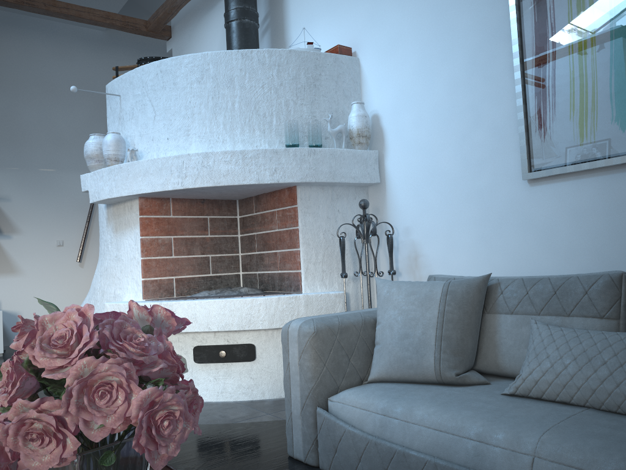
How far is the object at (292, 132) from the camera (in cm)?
353.8
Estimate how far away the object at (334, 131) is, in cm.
365.0
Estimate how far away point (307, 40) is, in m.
3.83
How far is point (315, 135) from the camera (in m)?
3.55
